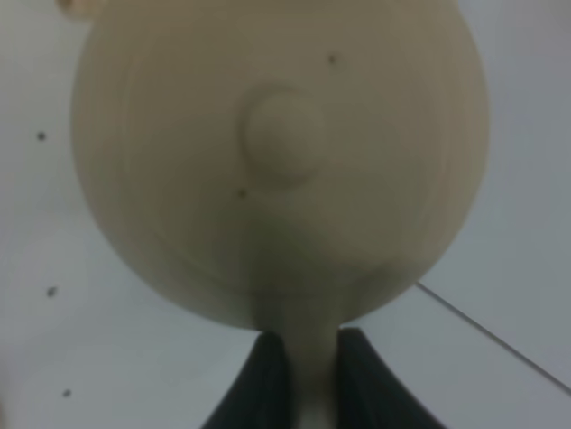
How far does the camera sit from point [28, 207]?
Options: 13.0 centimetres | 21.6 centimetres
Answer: 21.6 centimetres
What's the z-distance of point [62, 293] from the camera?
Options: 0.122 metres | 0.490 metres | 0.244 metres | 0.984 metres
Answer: 0.244 metres
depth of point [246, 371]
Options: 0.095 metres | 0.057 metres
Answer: 0.095 metres
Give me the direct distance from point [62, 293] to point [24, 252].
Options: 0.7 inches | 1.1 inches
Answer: 1.1 inches
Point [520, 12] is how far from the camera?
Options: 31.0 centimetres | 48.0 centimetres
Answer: 31.0 centimetres
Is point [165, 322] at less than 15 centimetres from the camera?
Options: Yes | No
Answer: No
